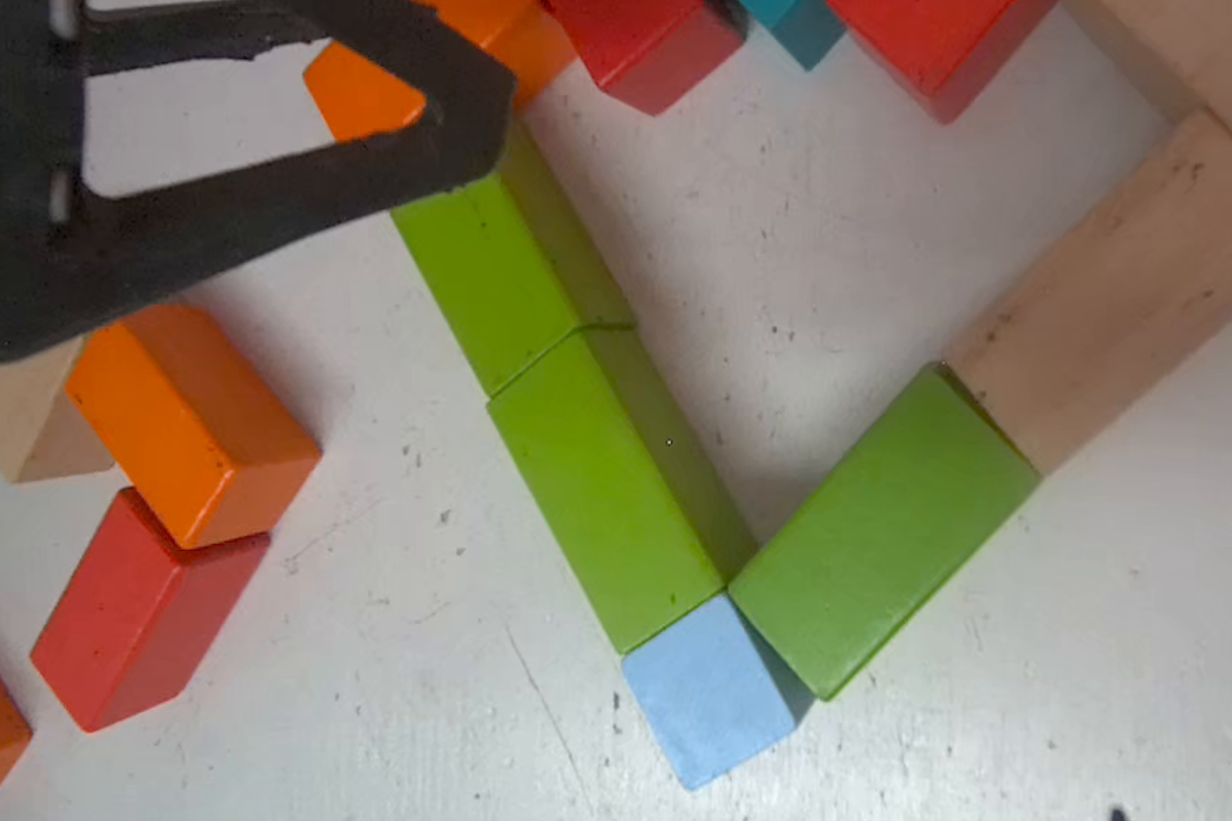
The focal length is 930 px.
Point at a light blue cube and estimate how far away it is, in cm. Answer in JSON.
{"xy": [720, 694], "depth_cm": 19.8}
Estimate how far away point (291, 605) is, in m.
0.273
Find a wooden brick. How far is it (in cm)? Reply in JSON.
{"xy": [1198, 236], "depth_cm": 16.5}
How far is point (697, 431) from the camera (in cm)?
22.8
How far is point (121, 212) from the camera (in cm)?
12.8
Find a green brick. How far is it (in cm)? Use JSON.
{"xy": [930, 477], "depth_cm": 18.2}
